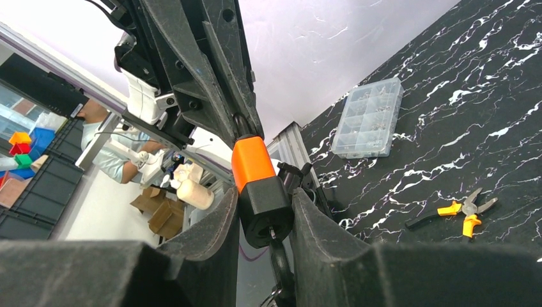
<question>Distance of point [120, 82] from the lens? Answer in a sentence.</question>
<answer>Point [120, 82] lies at roughly 74 centimetres from the camera.</answer>
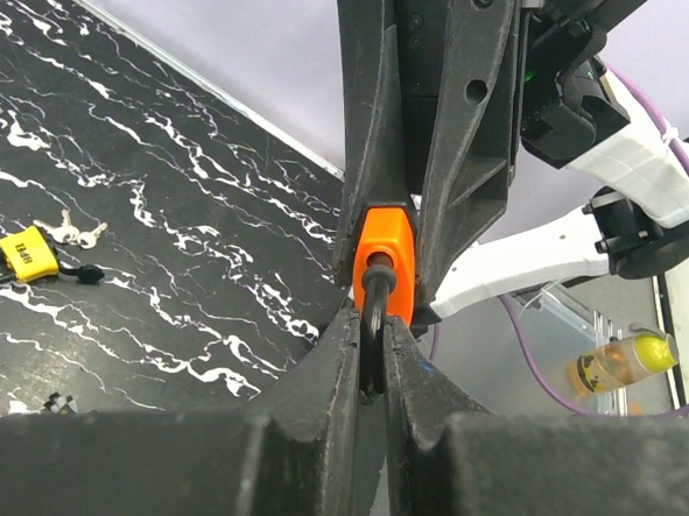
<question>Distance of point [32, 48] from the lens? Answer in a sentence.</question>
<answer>Point [32, 48] lies at roughly 64 centimetres from the camera.</answer>
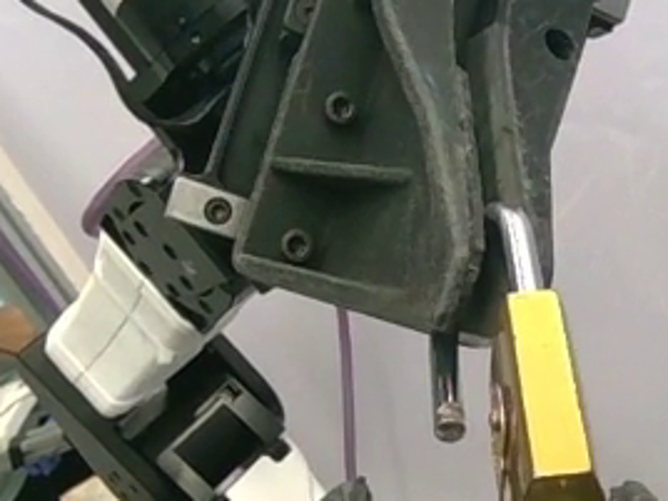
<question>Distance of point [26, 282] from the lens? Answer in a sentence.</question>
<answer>Point [26, 282] lies at roughly 82 centimetres from the camera.</answer>
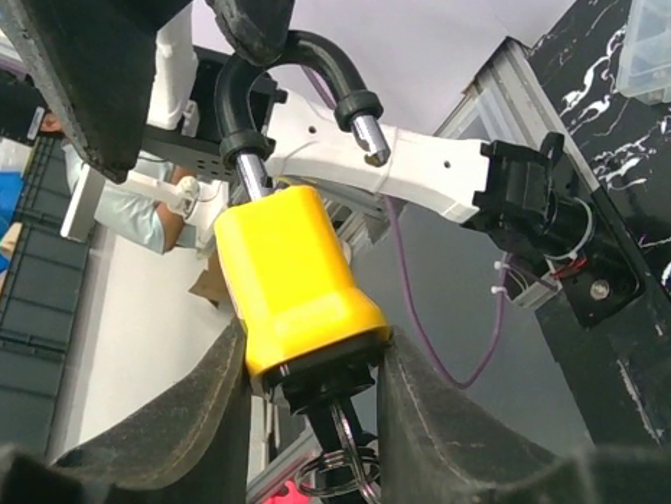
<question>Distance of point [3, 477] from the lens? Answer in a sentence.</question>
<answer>Point [3, 477] lies at roughly 3 centimetres from the camera.</answer>
